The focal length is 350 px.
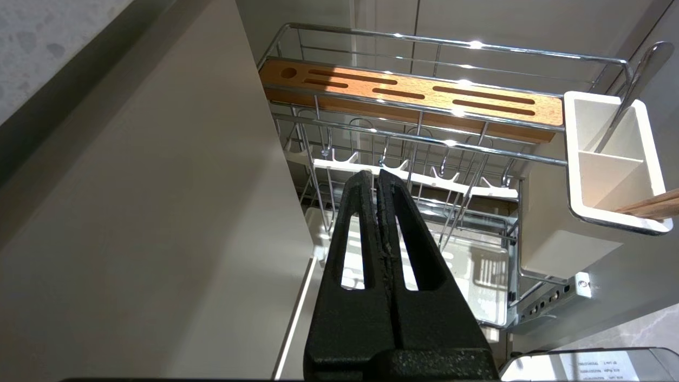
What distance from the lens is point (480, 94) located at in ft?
1.322

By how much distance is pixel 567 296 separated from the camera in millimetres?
486

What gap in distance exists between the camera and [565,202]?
348 millimetres

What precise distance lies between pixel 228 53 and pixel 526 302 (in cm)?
65.6

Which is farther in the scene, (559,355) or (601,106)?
(559,355)

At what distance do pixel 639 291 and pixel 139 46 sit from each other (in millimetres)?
491

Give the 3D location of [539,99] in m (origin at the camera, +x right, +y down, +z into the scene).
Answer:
(0.223, -0.103, 0.391)

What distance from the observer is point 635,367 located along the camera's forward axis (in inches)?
19.69

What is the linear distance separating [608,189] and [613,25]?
268mm

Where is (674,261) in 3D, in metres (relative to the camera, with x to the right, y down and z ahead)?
(0.320, 0.067, 0.328)

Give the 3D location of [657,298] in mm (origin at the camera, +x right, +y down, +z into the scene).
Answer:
(320, 109, 347)

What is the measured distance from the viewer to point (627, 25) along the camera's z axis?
1.533 ft

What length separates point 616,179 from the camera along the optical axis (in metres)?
0.349

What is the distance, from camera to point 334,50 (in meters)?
0.518

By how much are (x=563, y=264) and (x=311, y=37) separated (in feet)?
1.468

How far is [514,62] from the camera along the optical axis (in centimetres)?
55.3

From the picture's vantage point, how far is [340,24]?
49.5cm

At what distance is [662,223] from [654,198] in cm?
2.3

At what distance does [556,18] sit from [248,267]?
0.521 metres

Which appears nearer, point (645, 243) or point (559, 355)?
point (645, 243)

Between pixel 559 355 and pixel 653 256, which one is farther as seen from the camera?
pixel 559 355
